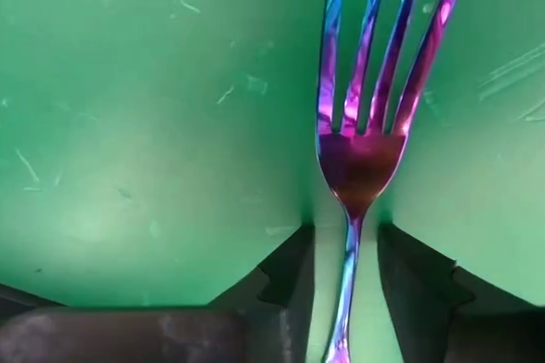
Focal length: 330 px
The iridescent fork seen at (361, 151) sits 3 centimeters from the gripper's fingertips.
